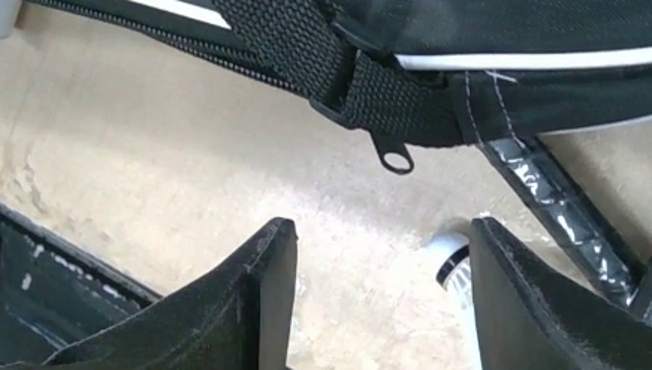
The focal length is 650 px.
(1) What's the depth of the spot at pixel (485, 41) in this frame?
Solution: 5.9 inches
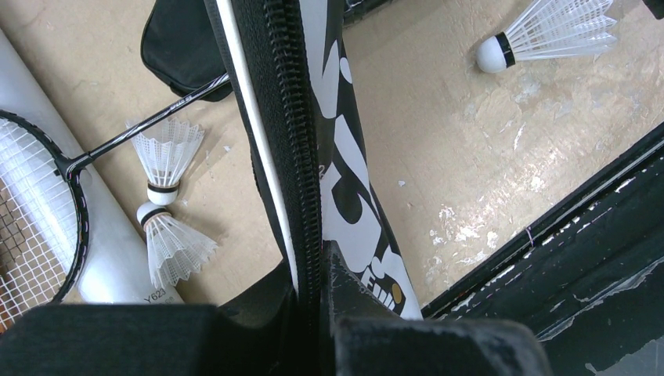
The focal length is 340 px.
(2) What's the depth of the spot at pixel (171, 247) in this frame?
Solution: 11.2 inches
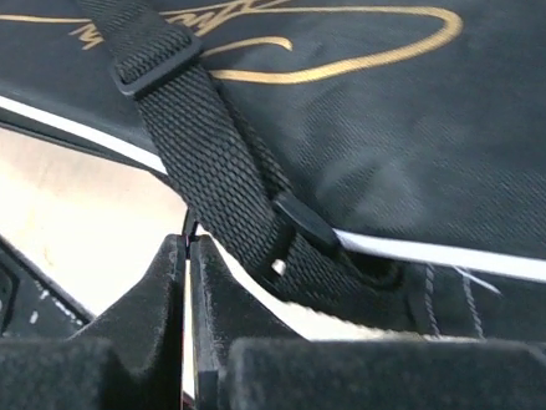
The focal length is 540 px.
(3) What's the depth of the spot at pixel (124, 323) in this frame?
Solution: 3.3 inches
